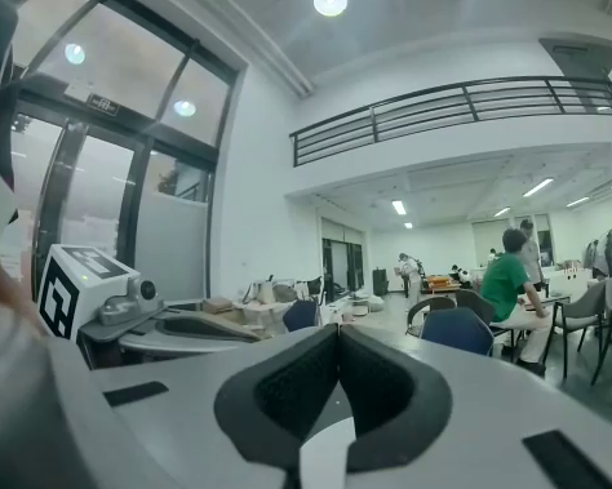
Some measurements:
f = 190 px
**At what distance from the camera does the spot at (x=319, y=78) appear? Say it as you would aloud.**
three hundred forty-five centimetres

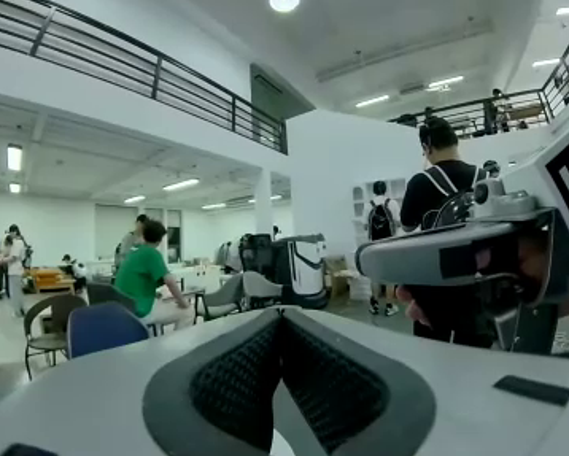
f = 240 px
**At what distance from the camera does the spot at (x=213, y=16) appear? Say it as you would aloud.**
three hundred twenty-six centimetres

